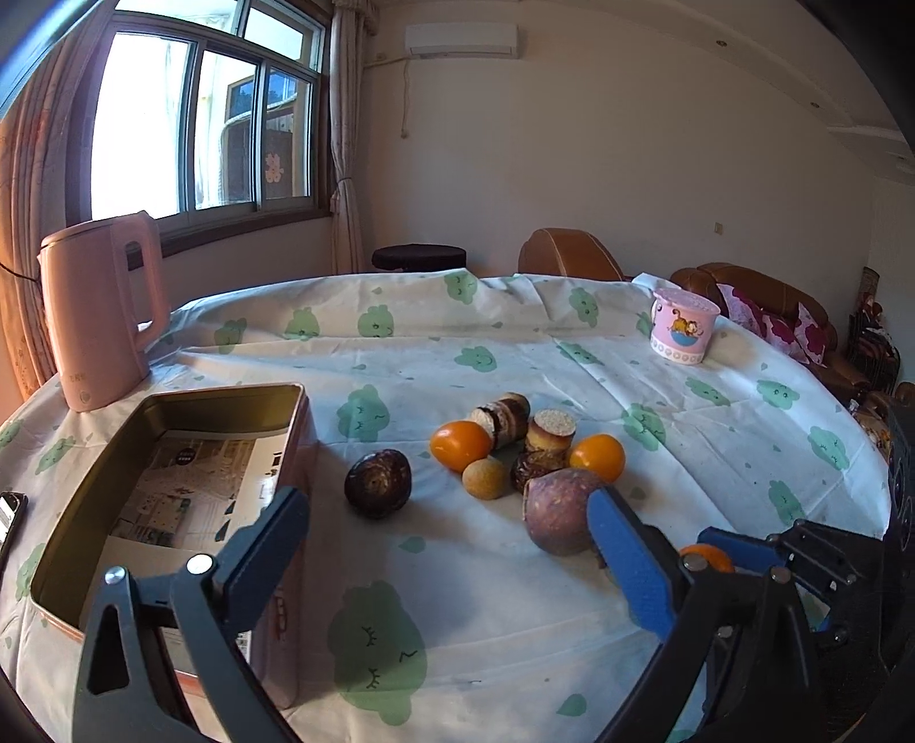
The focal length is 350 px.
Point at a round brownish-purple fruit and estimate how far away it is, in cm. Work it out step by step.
Pixel: (379, 480)
Edges: (368, 455), (389, 514)
Size in the image = sqrt((389 - 368)^2 + (514 - 455)^2) = 63 px
Real size: about 3.6 cm
Depth = focal length * real size / size in the image = 350 * 3.6 / 63 = 20.0 cm
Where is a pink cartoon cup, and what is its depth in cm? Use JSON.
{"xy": [684, 315], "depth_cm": 36.7}
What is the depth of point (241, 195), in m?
1.354
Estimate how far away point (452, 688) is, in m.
0.107
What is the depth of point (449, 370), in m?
0.349
